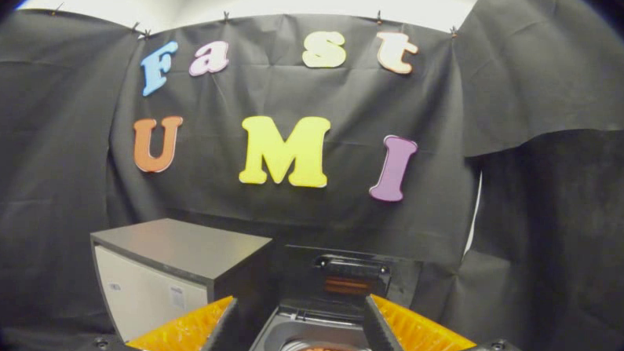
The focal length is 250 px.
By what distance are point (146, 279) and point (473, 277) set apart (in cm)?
103.5

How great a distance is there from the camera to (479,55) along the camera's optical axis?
735 mm

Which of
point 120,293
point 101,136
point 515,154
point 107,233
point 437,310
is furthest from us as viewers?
point 101,136

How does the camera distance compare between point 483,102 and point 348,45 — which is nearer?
point 483,102

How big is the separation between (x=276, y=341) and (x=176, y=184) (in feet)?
2.869

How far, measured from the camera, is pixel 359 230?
3.242 feet

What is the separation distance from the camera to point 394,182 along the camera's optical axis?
3.185 ft

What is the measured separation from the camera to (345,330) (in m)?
0.556

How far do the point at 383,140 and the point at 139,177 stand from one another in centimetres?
116.6

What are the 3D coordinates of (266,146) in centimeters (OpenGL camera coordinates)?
(-18.2, 13.6, -100.4)

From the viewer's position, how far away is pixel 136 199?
1040mm

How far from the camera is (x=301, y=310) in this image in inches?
23.86

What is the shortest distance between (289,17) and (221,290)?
1.315 metres

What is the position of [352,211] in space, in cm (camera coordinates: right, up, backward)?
(16.2, -16.2, -98.2)

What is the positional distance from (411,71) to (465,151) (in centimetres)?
45.6

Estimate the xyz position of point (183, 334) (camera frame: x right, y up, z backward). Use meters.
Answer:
(-0.061, -0.084, -0.083)

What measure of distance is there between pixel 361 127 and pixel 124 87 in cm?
129.6

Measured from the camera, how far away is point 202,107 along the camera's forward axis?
1037mm

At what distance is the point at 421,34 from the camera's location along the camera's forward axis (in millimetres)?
965

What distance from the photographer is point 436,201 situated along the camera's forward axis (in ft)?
3.022

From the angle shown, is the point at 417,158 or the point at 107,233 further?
the point at 417,158

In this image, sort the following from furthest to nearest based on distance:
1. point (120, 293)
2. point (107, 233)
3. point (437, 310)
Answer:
point (437, 310), point (107, 233), point (120, 293)
